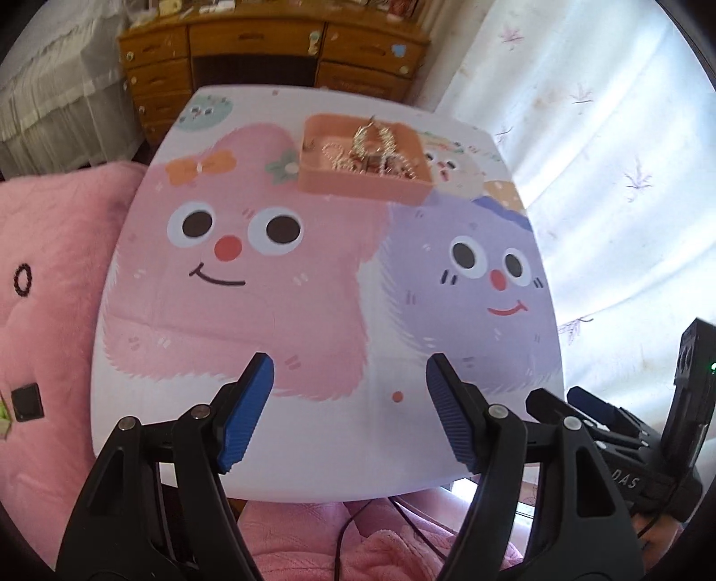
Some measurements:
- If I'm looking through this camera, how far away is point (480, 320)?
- It's 13.3in away.
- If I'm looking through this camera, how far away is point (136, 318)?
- It's 9.6in away.
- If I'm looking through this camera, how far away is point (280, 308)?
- It's 11.4in away.
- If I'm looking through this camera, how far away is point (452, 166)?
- It's 17.5in away.
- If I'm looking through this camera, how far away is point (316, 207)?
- It's 13.7in away.
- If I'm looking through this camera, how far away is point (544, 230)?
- It's 15.9in away.
